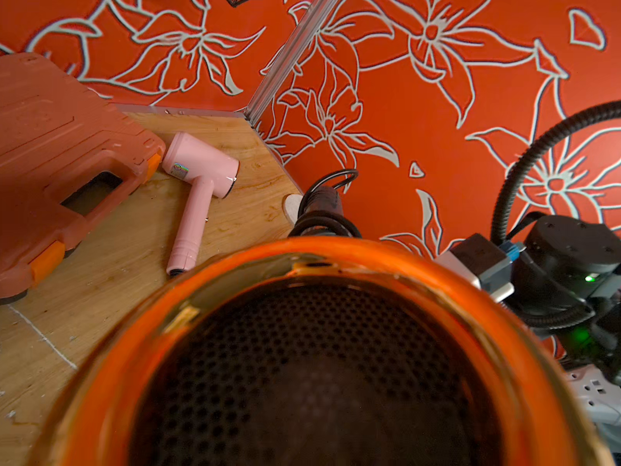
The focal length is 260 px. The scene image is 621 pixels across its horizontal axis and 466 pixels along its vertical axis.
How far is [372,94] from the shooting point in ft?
2.133

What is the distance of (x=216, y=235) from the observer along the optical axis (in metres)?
0.463

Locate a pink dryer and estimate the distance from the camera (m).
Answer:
(198, 169), 0.439 m

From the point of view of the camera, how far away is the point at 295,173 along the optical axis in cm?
81.8

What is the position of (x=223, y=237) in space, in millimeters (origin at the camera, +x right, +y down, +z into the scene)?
(-154, 6, 472)

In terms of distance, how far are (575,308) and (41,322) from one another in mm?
471

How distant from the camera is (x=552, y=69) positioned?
491mm

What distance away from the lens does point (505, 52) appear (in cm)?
51.4

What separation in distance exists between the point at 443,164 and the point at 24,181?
0.717 m

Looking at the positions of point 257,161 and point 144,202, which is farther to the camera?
point 257,161

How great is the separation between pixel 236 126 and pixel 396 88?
0.413m

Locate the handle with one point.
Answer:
(321,219)

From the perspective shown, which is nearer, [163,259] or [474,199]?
[163,259]

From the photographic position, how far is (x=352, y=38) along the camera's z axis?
63.1 centimetres

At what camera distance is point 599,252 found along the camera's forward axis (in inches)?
7.65

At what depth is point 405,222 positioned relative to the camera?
0.711m

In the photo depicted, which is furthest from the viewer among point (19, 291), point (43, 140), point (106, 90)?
point (106, 90)

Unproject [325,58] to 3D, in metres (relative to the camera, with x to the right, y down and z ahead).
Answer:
(0.041, -0.431, 0.673)

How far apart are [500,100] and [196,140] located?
24.35 inches
